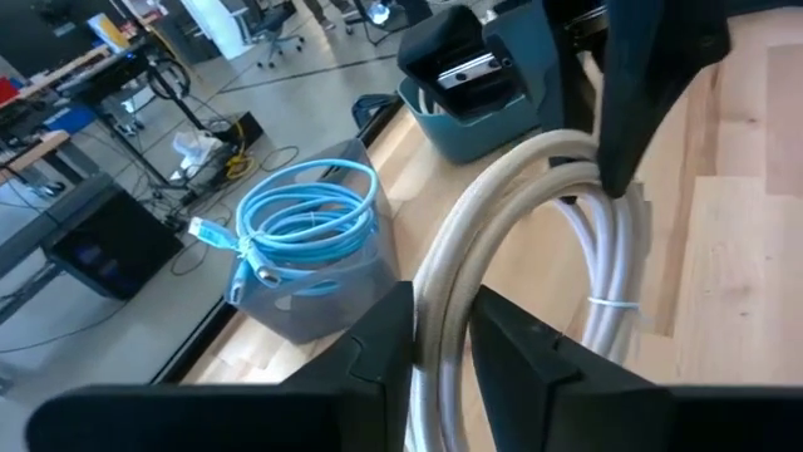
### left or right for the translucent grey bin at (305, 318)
Left

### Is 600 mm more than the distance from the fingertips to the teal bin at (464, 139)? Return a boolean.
True

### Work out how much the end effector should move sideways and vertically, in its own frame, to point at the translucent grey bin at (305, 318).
Left: 97 mm, down: 136 mm

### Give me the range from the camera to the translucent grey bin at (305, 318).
About 351 mm

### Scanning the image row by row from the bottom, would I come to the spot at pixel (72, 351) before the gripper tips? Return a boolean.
True

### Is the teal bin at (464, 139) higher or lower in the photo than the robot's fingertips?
Higher

